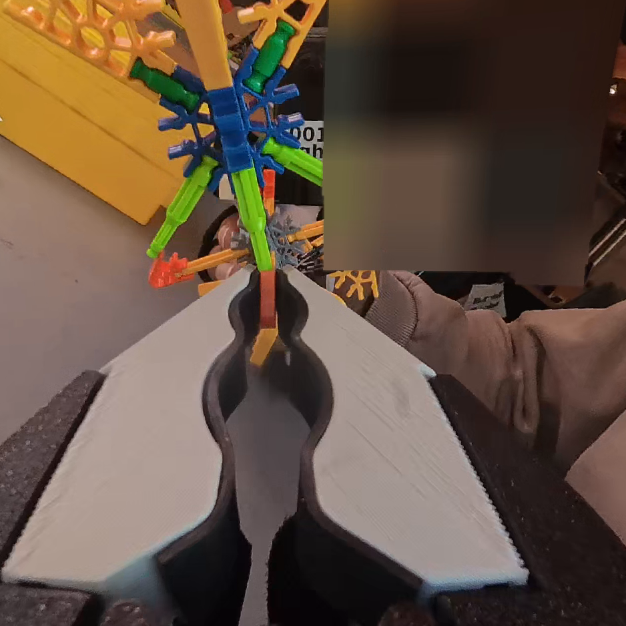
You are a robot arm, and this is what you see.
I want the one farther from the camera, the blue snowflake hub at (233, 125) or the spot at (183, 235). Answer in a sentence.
I'd go with the spot at (183, 235).
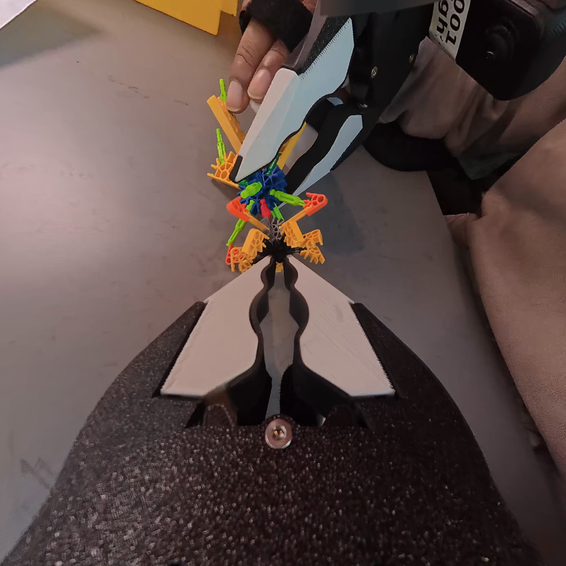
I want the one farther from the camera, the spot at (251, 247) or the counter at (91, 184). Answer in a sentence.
I'd go with the counter at (91, 184).
